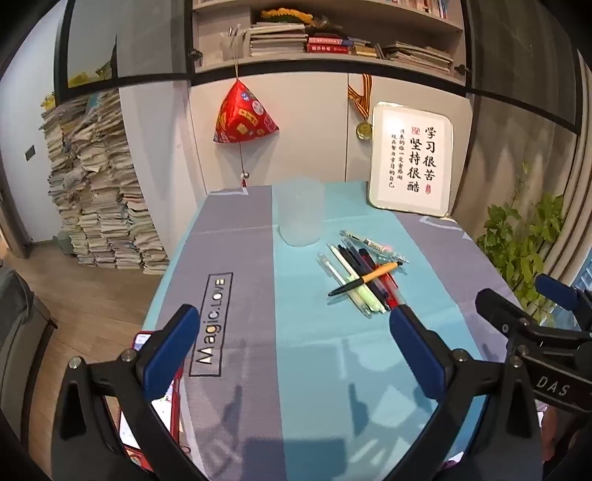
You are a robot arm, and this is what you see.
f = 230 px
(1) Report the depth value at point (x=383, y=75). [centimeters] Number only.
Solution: 56
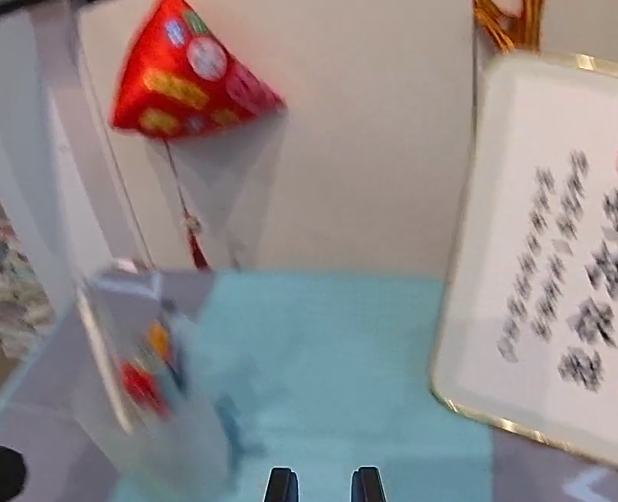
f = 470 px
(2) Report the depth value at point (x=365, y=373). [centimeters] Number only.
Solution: 34
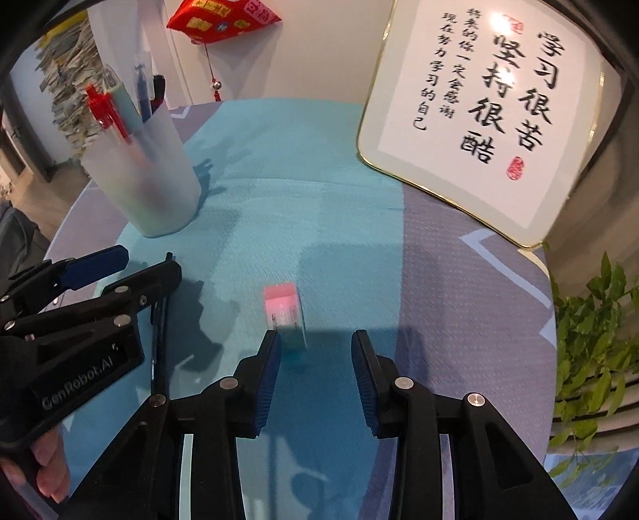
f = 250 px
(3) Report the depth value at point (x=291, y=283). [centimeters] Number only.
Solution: 15
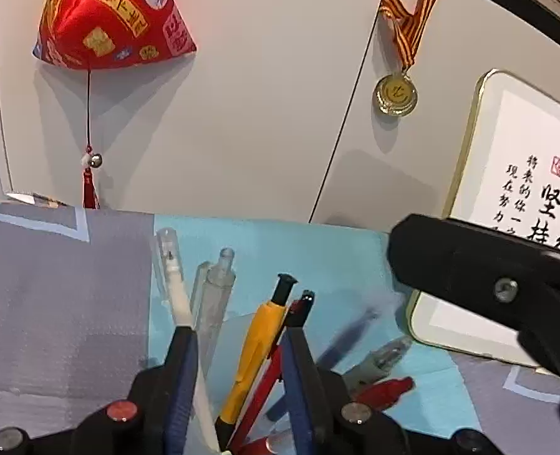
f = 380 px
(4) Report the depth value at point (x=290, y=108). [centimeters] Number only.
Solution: 52
